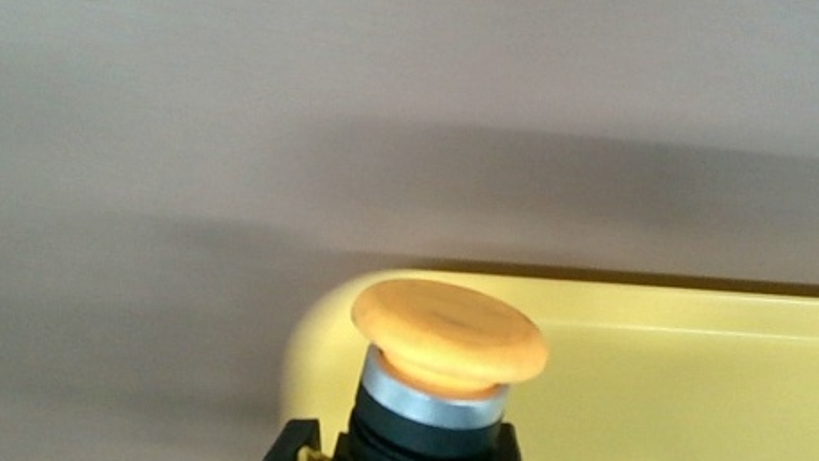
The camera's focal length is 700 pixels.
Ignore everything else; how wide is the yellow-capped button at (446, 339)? Approx. 0.039m
